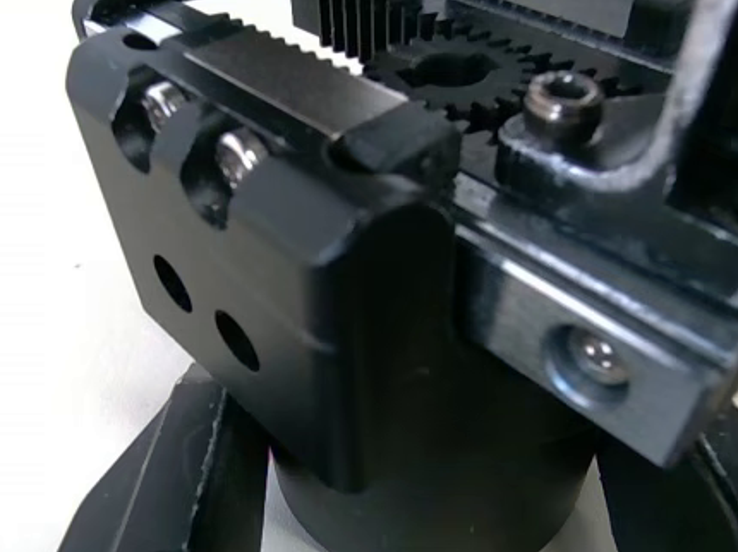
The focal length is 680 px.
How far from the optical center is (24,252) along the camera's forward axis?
0.453 ft

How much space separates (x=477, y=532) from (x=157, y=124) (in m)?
0.06

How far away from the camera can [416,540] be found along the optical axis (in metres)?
0.08

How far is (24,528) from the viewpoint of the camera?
93mm

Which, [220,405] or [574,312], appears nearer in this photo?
[574,312]

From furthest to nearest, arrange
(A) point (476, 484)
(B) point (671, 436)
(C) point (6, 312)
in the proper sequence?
(C) point (6, 312)
(A) point (476, 484)
(B) point (671, 436)

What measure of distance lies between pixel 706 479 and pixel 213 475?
4.6 centimetres

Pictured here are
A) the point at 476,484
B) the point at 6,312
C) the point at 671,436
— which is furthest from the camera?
the point at 6,312

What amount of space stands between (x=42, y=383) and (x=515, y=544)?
0.08 m

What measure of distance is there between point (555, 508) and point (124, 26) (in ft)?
0.23

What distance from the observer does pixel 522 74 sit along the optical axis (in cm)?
6.5

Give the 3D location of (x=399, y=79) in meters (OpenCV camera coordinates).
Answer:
(0.003, -0.019, 0.067)

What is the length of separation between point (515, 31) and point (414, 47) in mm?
10

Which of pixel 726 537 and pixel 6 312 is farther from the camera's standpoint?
pixel 6 312

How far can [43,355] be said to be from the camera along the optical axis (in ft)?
0.38

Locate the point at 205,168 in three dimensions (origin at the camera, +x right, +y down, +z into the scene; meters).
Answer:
(-0.014, -0.009, 0.057)

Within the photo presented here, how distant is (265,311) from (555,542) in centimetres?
6.1

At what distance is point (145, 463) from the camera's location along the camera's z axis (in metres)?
0.06

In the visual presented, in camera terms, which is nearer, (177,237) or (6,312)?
(177,237)

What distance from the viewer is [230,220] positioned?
0.05m

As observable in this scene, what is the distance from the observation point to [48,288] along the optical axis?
13.0 cm

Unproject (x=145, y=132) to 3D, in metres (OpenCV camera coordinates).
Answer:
(-0.020, -0.013, 0.063)

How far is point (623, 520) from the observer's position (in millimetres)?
76
